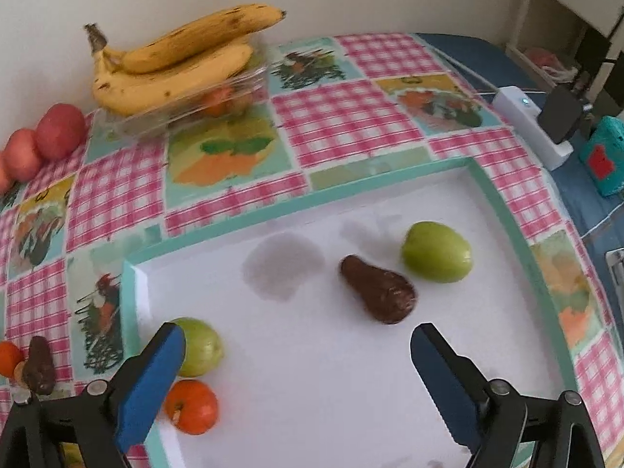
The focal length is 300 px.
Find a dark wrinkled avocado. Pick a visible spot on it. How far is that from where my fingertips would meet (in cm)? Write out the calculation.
Where the fingertips would meet: pixel (298, 325), depth ≈ 12.9 cm
Dark wrinkled avocado: pixel (389, 297), depth ≈ 16.9 cm
Forward = object depth - fingertip depth = 16.9 - 12.9 = 4.0 cm
Right of the fingertips ≈ 5.5 cm
Down from the fingertips ≈ -0.5 cm
Straight-line distance = √(forward² + right² + down²) = √(4.0² + 5.5² + (-0.5)²) = 6.8 cm
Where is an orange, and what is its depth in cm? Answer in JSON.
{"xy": [191, 410], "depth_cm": 14.8}
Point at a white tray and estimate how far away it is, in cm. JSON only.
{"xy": [330, 438], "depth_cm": 16.0}
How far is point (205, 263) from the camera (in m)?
0.22
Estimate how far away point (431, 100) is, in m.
0.28
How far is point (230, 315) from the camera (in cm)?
20.0
